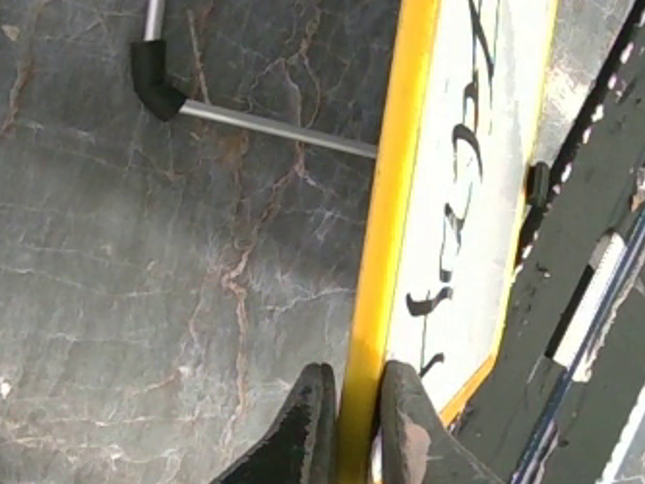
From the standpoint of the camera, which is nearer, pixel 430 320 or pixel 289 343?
pixel 430 320

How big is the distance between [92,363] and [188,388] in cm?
3.6

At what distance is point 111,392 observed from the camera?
277 mm

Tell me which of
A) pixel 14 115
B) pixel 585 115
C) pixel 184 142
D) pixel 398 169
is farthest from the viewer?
pixel 585 115

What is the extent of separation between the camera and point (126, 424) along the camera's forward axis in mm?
281

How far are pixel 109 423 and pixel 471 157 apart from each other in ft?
0.525

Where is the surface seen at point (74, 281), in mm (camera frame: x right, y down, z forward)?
(-77, 13, 267)

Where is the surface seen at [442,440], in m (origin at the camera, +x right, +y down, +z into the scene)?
(0.015, 0.025, 0.104)

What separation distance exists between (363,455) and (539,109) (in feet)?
0.872

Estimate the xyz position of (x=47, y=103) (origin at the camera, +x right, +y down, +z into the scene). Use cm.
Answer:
(-8.2, -4.1, 25.7)

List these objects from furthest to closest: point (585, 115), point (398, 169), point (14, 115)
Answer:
point (585, 115), point (14, 115), point (398, 169)

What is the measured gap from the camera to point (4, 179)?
0.831 ft

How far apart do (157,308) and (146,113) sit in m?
0.064

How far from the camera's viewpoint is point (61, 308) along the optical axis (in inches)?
10.47

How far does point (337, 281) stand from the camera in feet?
1.046

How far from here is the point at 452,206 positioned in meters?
0.172

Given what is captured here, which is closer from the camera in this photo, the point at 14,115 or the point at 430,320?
the point at 430,320

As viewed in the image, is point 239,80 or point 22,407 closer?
point 22,407

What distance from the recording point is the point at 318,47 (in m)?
0.303

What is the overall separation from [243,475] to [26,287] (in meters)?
0.184

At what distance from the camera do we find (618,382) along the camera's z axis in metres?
0.409

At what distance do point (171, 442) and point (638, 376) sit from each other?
0.810 ft

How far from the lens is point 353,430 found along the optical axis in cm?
10.9
